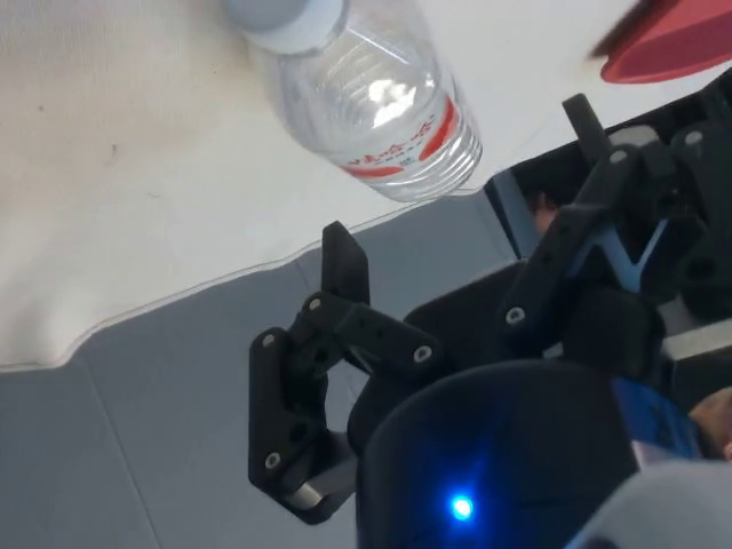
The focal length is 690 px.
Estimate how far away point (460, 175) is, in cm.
34.2
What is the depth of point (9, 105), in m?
0.242
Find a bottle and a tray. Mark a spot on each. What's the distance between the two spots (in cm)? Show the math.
Bottle: at (372, 109), depth ≈ 22.9 cm
Tray: at (675, 47), depth ≈ 50.8 cm
Gap in the image plane ≈ 24.9 cm
Depth gap = 50.8 - 22.9 = 27.9 cm
Straight-line distance = √(gap in the image plane² + depth gap²) = √(24.9² + 27.9²) = 37.4 cm
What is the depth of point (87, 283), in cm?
46.1
